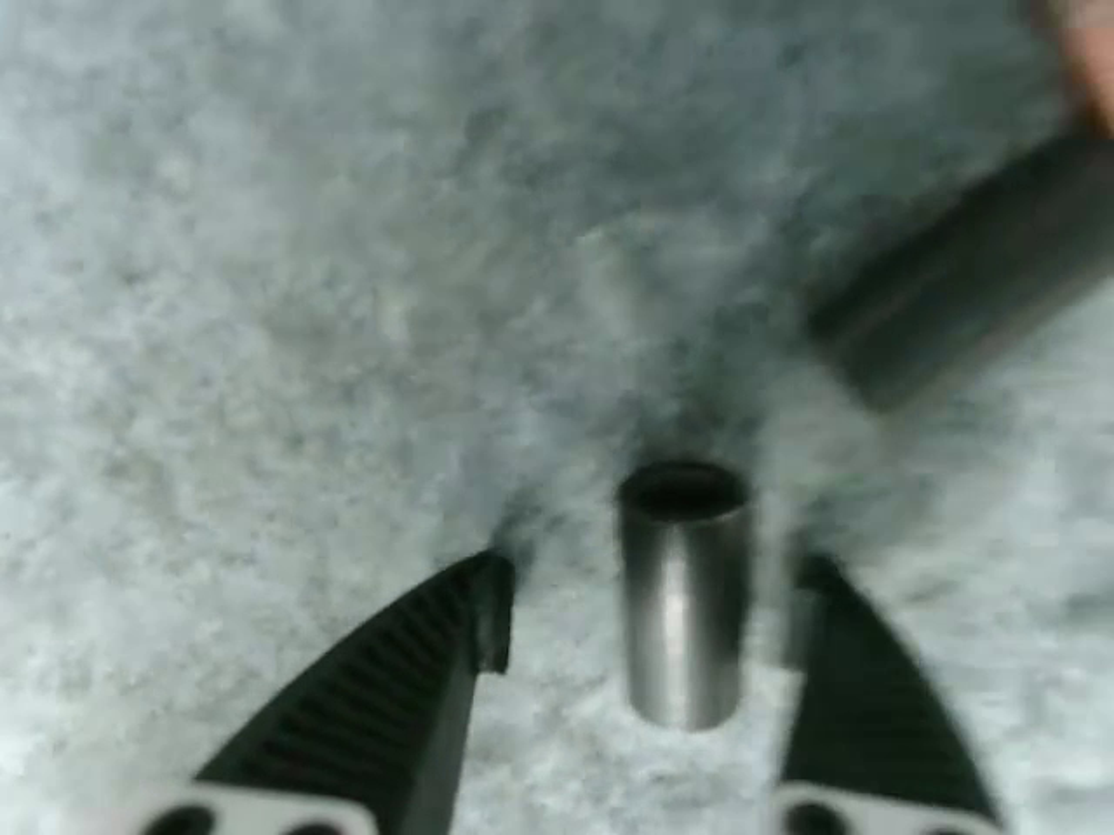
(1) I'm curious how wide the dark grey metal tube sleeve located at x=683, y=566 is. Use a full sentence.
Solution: The span of the dark grey metal tube sleeve located at x=683, y=566 from edge to edge is 0.7 inches.
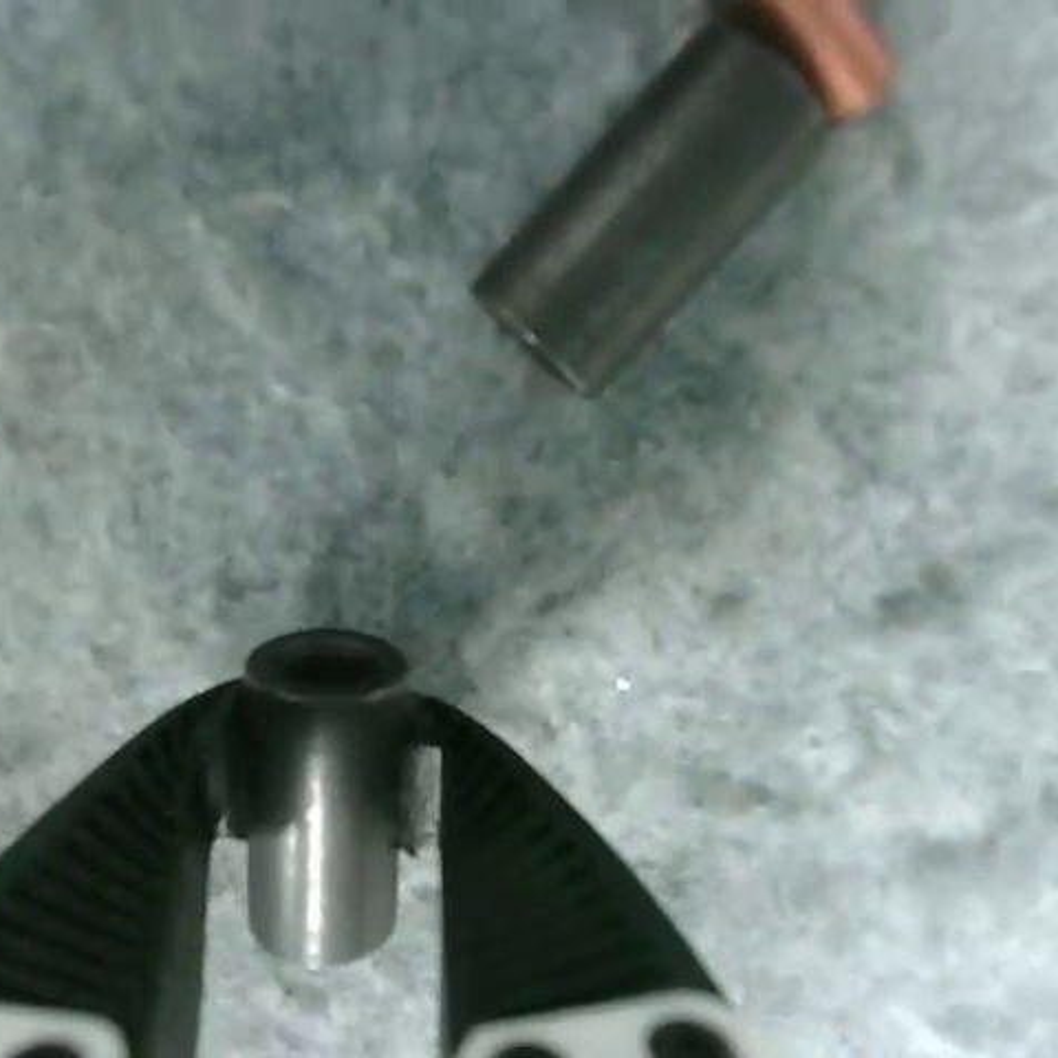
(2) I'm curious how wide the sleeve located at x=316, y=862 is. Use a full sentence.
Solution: The span of the sleeve located at x=316, y=862 from edge to edge is 0.8 inches.
